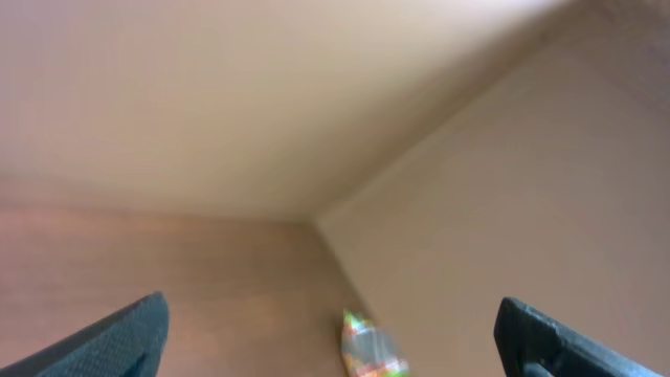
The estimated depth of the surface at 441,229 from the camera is 697 millimeters.
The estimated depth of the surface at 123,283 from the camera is 328 millimeters.
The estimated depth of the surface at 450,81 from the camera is 582 millimeters.
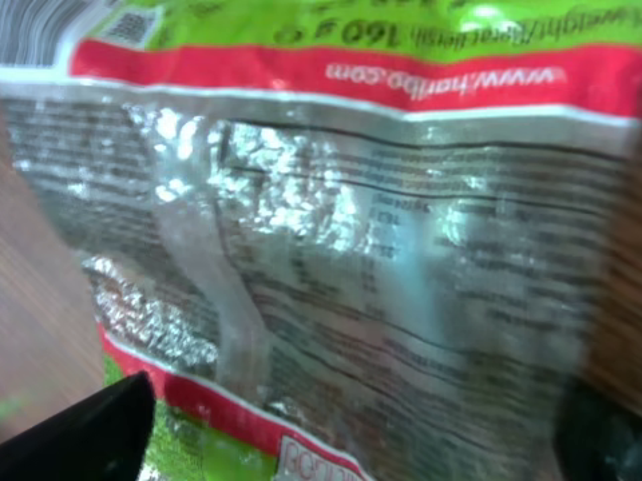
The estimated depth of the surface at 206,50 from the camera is 72 millimeters.
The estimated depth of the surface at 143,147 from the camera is 77 millimeters.
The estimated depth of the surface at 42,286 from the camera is 203 millimeters.
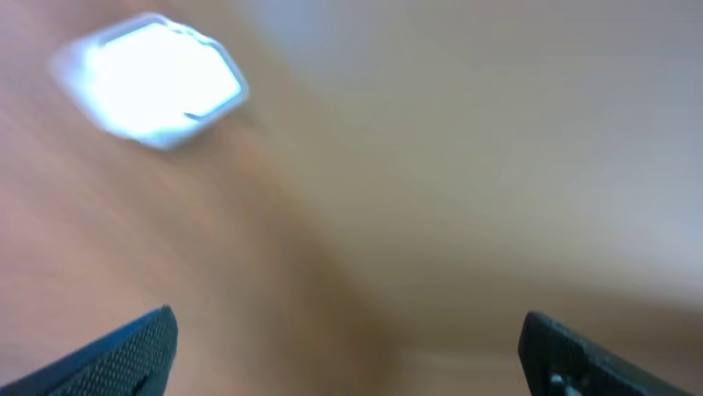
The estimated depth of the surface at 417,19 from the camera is 395 millimeters.
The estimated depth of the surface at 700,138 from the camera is 372 millimeters.
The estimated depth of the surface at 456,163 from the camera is 495 millimeters.
